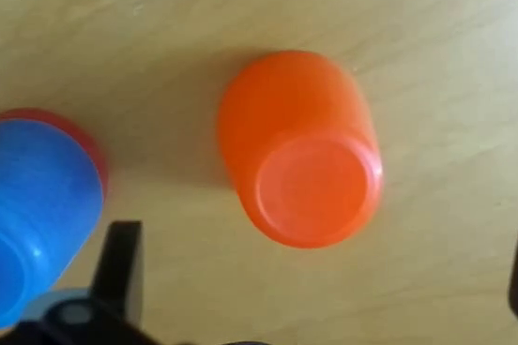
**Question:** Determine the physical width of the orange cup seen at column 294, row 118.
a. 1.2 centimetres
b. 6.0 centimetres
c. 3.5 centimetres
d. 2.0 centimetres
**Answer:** b

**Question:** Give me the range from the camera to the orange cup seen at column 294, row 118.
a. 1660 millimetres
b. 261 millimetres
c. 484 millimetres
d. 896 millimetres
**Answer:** b

